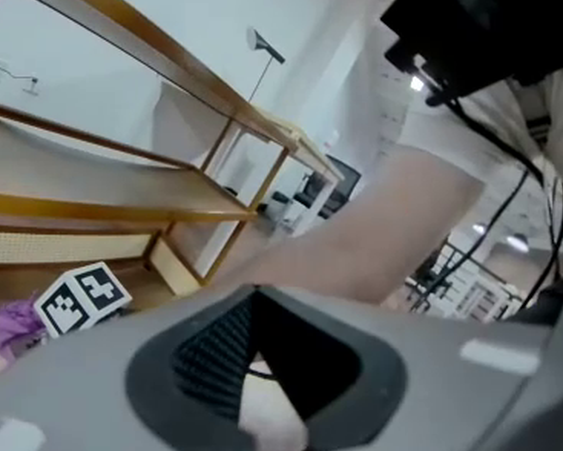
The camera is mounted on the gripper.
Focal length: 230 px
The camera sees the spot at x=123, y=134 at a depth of 1.038 metres.
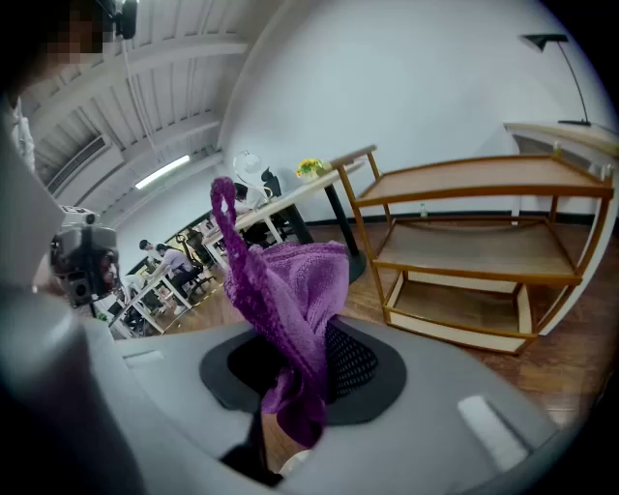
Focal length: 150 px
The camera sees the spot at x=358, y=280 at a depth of 0.987 metres.
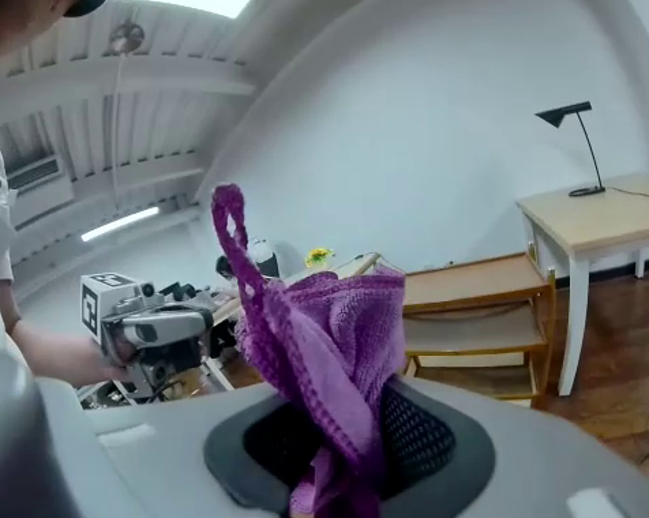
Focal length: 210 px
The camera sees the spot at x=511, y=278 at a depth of 0.455 metres.
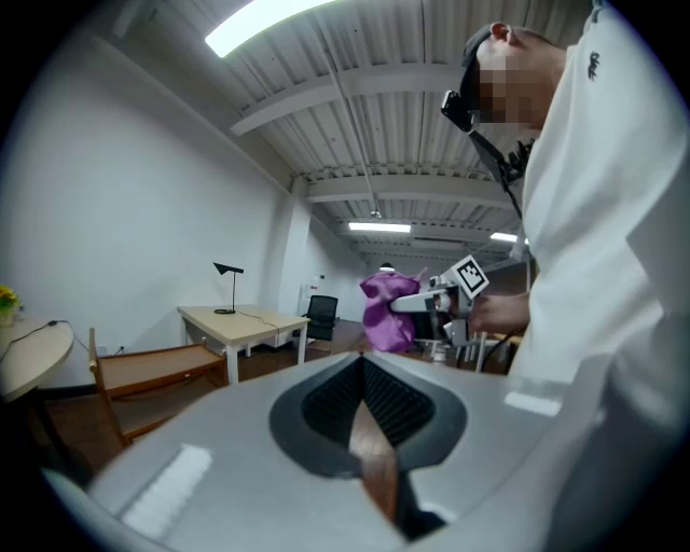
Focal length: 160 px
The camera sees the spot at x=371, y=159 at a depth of 2.007 metres.
